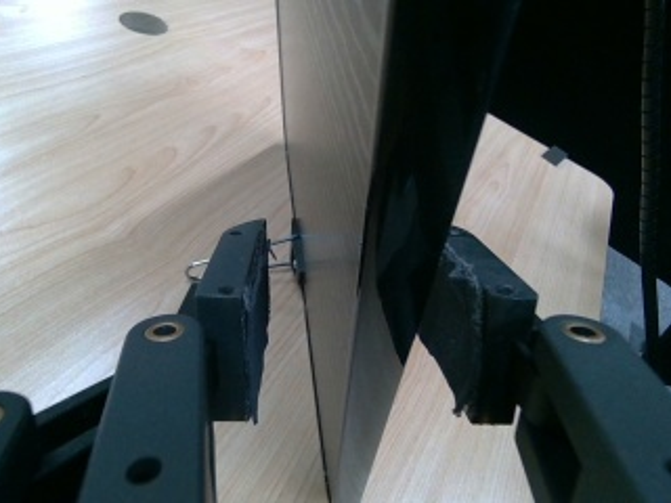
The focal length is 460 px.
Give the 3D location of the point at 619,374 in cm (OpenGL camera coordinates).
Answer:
(3.9, -1.7, -6.6)

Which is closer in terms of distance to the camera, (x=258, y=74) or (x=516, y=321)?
(x=516, y=321)

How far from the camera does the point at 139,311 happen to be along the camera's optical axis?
0.245m

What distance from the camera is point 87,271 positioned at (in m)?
0.249

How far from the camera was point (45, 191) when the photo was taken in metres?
0.275

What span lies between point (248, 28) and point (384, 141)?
54.4 centimetres

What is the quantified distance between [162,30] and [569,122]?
0.991m

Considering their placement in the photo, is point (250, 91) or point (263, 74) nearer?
point (250, 91)

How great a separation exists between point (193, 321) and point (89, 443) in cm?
2.3

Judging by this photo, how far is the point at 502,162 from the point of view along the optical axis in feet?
1.690

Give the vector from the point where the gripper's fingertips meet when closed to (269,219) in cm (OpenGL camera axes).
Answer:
(-4.9, 2.6, -21.8)

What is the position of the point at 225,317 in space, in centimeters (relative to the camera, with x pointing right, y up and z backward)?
(-1.9, -1.1, -7.7)

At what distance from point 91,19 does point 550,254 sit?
49.1cm

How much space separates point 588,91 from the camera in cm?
106.9

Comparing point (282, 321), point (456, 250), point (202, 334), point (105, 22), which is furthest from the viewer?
point (105, 22)

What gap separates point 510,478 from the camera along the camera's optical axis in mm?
262

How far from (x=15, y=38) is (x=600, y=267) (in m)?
0.561

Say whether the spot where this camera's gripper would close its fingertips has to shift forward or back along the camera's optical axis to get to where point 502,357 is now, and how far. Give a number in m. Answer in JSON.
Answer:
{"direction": "back", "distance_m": 0.029}

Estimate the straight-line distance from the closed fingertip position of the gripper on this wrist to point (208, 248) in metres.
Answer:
0.199

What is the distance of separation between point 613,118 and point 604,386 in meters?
1.213

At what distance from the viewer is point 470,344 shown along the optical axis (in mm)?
86

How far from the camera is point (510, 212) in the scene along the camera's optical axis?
0.449 meters

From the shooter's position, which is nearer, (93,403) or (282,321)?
(93,403)

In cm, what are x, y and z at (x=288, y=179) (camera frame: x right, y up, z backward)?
(-3.9, 5.9, -36.8)

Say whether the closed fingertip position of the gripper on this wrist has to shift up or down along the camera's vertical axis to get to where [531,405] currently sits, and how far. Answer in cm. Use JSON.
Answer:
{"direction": "down", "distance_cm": 2.4}

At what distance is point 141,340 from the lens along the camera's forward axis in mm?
69

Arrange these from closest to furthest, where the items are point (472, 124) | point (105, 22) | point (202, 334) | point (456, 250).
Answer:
point (472, 124) < point (202, 334) < point (456, 250) < point (105, 22)
